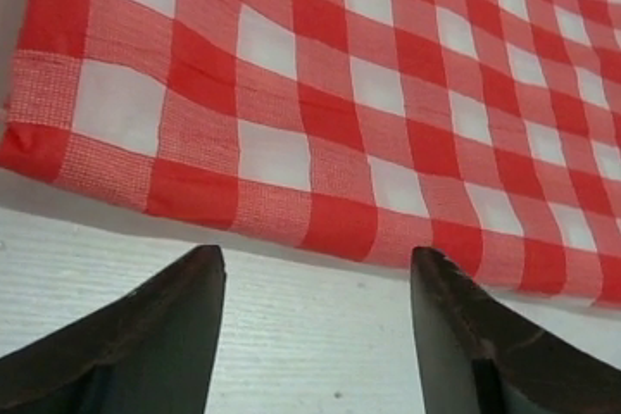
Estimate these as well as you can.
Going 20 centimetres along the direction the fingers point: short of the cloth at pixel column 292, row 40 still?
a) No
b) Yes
a
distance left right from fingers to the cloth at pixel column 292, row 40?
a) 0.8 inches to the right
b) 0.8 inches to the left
b
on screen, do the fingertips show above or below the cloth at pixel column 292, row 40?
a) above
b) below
b
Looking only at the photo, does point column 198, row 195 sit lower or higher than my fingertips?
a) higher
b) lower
a
